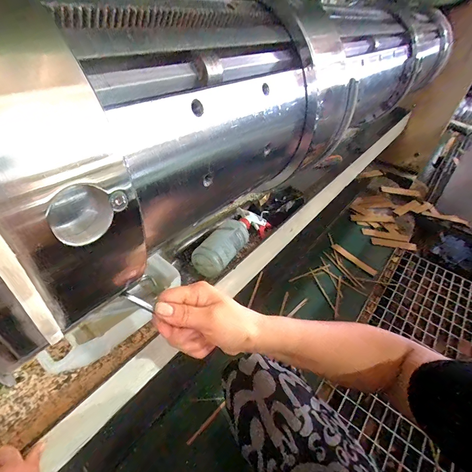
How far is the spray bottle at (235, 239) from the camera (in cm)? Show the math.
Edges: (196, 271), (259, 215)
Real size ≈ 18.5 cm
Apparent size = √((259 − 196)² + (271 − 215)²) = 84 px
Focal length ≈ 280 px
Distance from the camera = focal length × real size ÷ apparent size = 280 × 18.5 ÷ 84 = 61.7 cm
